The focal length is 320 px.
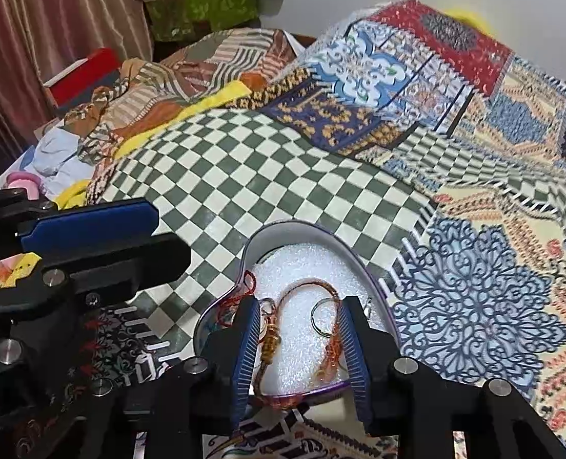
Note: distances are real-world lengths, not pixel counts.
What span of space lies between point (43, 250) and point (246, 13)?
1664 millimetres

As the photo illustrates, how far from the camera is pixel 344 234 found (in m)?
0.205

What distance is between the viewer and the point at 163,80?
769 mm

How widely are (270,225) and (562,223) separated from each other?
252 millimetres

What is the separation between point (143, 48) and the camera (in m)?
1.411

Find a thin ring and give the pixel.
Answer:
(323, 314)

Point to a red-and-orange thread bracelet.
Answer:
[285,294]

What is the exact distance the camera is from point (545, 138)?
35.8 cm

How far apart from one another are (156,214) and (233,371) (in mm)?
76

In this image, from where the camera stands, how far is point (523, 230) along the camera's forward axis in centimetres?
19.7

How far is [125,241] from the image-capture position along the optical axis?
0.300 ft

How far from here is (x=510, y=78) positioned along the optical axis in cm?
40.0

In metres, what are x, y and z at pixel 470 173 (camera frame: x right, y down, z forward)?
(0.181, -0.055, 0.266)

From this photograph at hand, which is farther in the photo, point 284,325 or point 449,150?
point 449,150

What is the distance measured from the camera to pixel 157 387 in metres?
0.069

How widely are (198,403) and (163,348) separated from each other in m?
0.122

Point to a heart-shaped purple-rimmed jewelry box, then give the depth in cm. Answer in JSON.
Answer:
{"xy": [255, 248], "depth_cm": 17.8}

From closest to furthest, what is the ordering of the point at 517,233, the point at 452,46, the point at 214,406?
1. the point at 214,406
2. the point at 517,233
3. the point at 452,46

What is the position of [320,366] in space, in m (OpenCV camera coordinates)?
(0.017, 0.066, 0.140)

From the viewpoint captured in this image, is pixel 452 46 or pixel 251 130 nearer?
pixel 251 130
